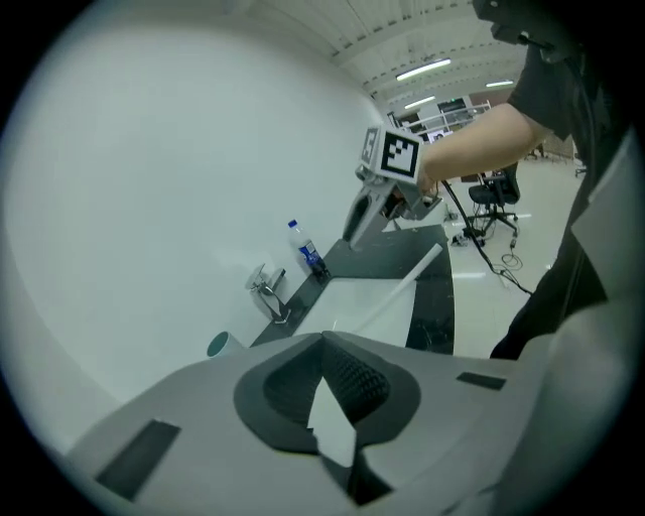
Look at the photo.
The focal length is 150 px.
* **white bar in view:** true
